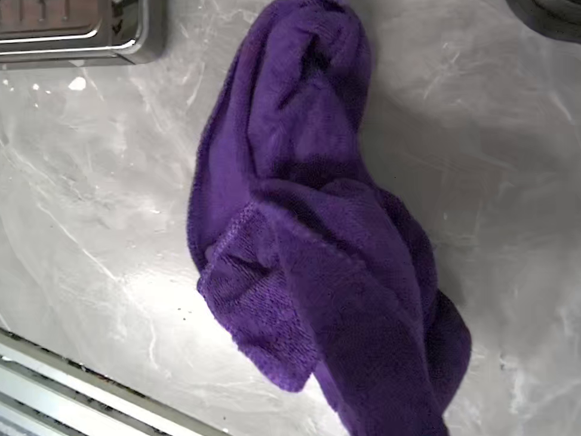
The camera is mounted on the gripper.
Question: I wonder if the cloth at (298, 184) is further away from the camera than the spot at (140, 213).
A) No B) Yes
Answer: A

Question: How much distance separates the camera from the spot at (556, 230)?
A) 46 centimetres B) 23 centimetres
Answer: B

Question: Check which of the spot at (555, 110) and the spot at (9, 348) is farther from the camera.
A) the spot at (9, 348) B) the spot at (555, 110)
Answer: A

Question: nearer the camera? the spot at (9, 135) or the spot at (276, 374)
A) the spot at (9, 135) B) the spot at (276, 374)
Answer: B

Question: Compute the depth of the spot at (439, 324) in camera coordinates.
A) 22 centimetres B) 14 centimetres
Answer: A

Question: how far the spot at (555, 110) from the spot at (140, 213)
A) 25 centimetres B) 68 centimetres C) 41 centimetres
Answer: A

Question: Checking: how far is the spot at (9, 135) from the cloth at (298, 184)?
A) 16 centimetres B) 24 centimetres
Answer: B

